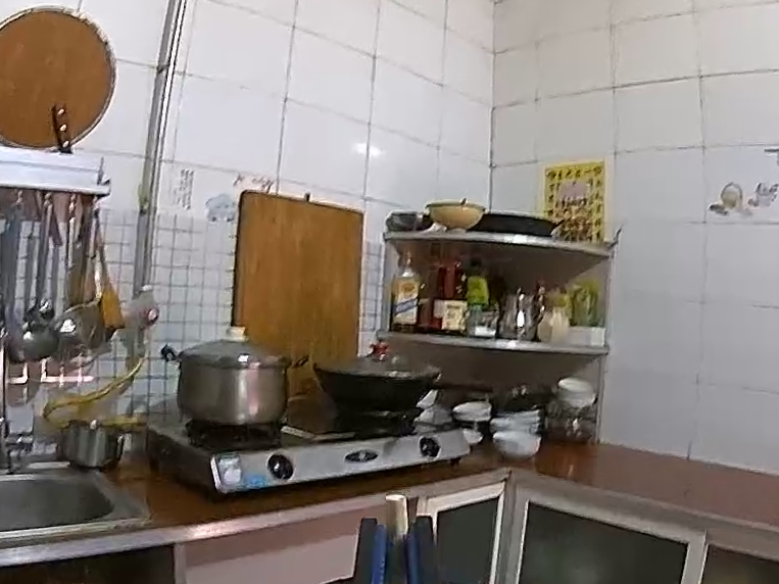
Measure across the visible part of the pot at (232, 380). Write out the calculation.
Real span ≈ 25.8 cm
Edges: (177, 396), (292, 364)
Span in pixels = √((292 - 177)² + (396 - 364)²) = 119 px
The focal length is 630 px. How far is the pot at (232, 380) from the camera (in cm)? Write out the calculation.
Distance = focal length × real span / span in pixels = 630 × 25.8 / 119 = 136.6 cm
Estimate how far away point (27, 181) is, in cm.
116.7
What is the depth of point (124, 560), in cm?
106.7
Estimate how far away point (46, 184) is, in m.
1.20
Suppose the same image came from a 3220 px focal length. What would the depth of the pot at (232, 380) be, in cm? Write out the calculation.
Distance = focal length × real span / span in pixels = 3220 × 25.8 / 119 = 698.1 cm
